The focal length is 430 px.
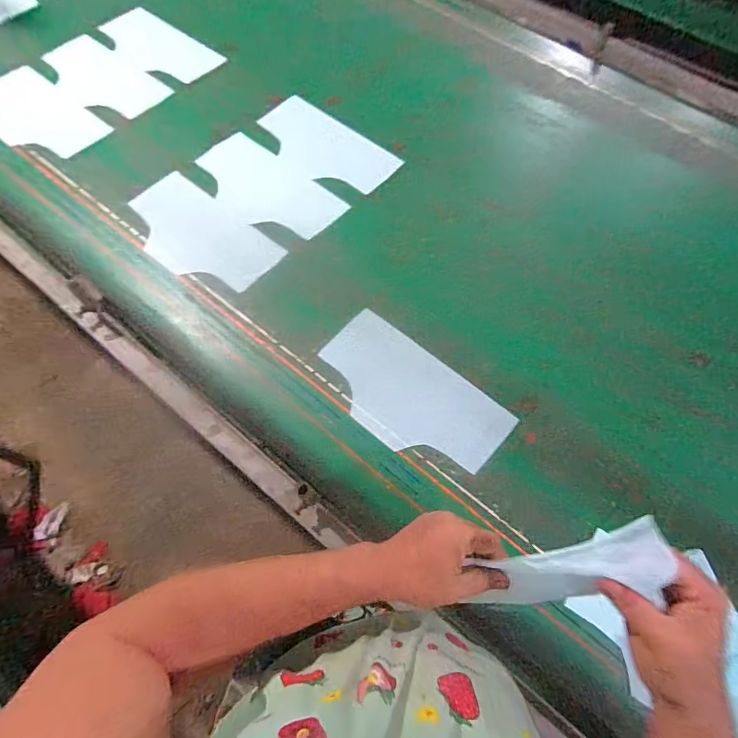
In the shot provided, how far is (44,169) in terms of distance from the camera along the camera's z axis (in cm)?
100.5

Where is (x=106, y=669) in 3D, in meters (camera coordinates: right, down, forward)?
(-0.187, 0.219, 0.320)

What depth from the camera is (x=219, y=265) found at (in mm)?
853

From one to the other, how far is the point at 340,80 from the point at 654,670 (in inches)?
50.74

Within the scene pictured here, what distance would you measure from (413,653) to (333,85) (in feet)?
3.994

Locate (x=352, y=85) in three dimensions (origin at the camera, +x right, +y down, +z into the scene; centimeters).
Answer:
(-2.9, -69.6, 112.1)

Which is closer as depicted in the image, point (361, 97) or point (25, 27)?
point (361, 97)

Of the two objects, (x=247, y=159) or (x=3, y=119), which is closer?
(x=247, y=159)

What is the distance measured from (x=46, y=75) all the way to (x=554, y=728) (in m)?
1.649

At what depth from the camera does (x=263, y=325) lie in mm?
786

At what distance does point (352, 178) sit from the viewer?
0.930 metres

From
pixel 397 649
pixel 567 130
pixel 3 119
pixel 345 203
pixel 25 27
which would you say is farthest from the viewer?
pixel 25 27

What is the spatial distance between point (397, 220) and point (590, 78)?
0.713 metres

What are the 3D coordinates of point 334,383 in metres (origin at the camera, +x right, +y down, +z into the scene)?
(-0.051, 0.028, 0.719)

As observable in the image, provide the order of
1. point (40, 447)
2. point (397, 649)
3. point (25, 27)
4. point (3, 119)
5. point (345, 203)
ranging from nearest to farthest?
point (397, 649) → point (345, 203) → point (3, 119) → point (25, 27) → point (40, 447)

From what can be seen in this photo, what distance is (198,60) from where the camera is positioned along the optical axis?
3.811 feet

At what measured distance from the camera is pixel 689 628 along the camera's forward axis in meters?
0.296

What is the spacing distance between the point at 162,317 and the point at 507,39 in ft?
3.718

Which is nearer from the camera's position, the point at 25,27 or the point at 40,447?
the point at 25,27

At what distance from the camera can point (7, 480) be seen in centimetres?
164.7

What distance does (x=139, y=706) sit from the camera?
302mm

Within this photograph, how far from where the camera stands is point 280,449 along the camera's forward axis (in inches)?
27.33

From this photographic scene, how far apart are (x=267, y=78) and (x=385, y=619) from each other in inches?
47.56
